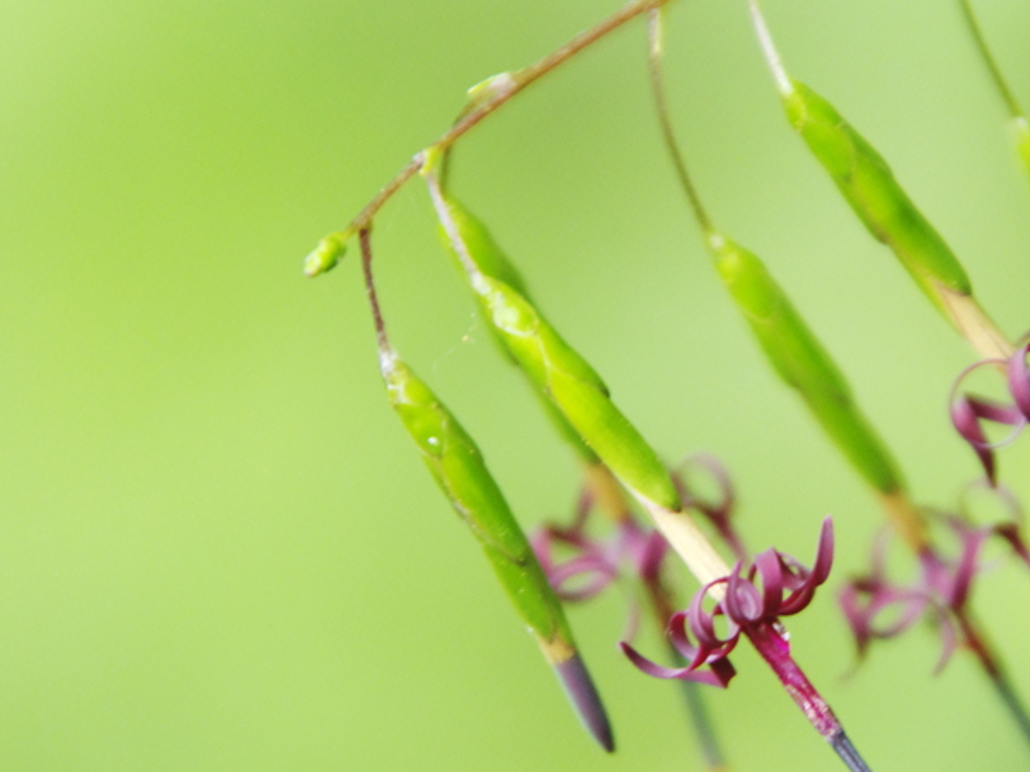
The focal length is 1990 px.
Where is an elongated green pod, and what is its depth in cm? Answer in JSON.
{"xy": [495, 530], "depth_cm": 4.9}
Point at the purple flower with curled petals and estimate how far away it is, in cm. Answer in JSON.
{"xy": [740, 612], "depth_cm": 4.8}
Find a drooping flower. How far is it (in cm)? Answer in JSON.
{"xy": [643, 573], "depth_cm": 5.7}
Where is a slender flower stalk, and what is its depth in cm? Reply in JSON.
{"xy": [851, 437], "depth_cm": 5.2}
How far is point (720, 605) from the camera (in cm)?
4.8
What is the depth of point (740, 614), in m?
0.048
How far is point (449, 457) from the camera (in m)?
0.048
